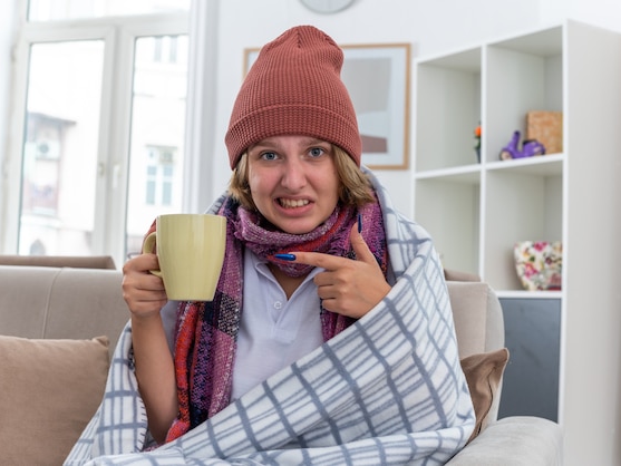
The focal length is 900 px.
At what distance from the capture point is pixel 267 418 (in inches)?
52.1

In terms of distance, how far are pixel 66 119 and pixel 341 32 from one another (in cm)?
161

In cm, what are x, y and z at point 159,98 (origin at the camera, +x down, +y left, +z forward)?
(-69, 78, 464)

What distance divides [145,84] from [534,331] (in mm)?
2556

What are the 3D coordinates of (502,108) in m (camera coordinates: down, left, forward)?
(-0.46, -0.71, 3.32)

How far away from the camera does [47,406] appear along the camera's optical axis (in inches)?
66.8

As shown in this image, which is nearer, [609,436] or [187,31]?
[609,436]

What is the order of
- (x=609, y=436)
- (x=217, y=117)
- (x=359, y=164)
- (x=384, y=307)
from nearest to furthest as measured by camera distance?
(x=384, y=307) < (x=359, y=164) < (x=609, y=436) < (x=217, y=117)

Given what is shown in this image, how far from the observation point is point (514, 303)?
10.1 ft

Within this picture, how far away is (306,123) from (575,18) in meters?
2.36

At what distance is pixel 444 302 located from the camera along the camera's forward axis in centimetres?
144

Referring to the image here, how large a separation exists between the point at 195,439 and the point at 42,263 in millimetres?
1046

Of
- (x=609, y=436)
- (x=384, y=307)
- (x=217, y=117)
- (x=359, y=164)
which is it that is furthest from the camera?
(x=217, y=117)

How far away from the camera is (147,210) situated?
4666mm

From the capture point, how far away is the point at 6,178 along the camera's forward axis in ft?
16.0

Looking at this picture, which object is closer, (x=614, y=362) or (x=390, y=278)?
(x=390, y=278)

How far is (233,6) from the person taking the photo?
4.32m

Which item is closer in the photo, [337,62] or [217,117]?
[337,62]

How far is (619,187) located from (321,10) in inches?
65.9

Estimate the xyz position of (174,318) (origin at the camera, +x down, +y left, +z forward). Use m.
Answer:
(0.14, 0.23, 1.50)

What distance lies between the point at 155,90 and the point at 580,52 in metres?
2.35

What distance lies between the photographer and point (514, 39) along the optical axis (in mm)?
3225

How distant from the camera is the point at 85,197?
474cm
